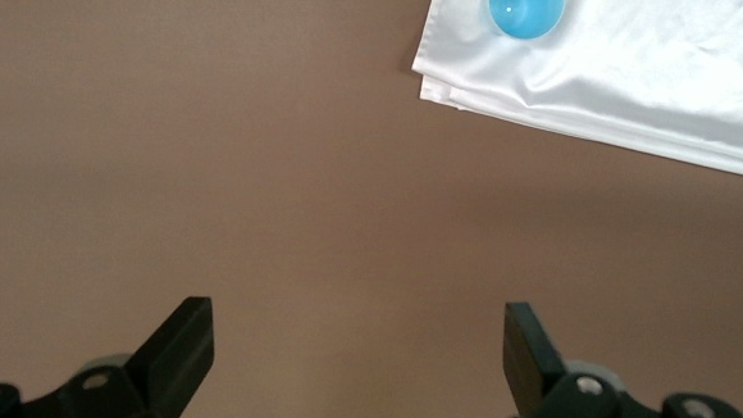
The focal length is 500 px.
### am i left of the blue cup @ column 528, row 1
yes

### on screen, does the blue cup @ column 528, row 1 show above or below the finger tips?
above

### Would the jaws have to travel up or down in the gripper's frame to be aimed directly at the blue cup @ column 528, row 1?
up

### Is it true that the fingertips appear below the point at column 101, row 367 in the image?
no

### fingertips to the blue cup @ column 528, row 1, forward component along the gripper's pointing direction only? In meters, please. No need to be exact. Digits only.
0.35

